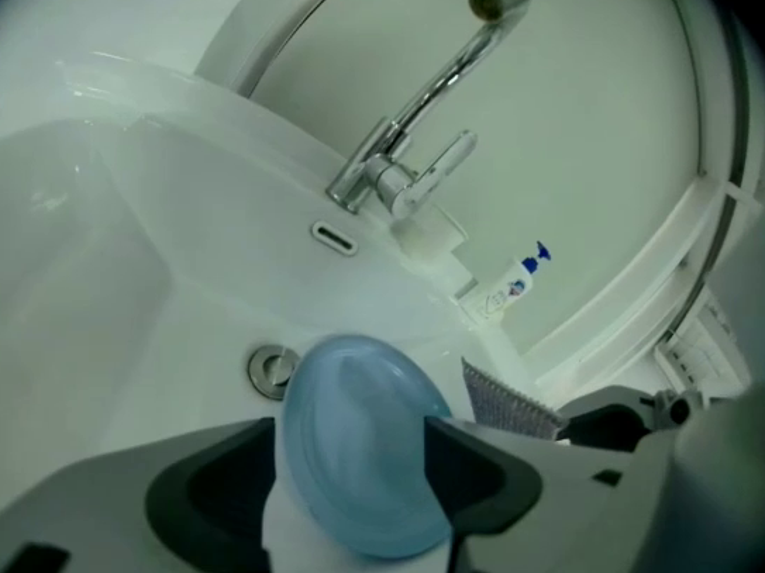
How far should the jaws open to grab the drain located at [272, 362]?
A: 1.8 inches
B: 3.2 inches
A
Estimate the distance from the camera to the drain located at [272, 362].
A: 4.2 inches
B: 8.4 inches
B
